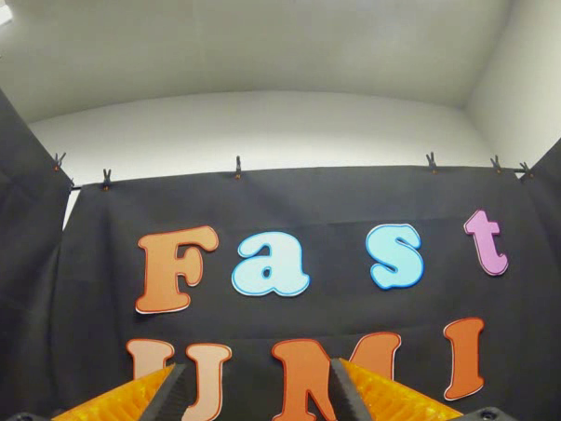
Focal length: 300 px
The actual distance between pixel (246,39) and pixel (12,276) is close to 226.1 cm.
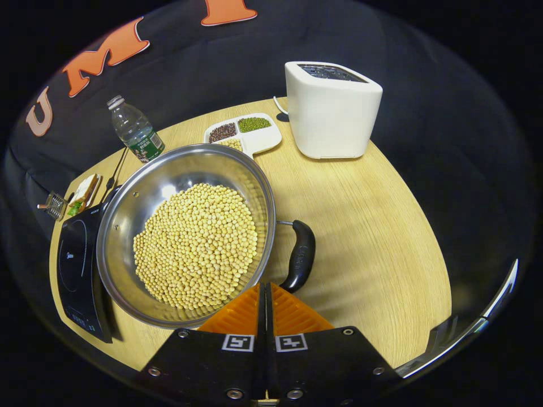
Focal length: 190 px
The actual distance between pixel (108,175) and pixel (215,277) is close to 46.8 cm.
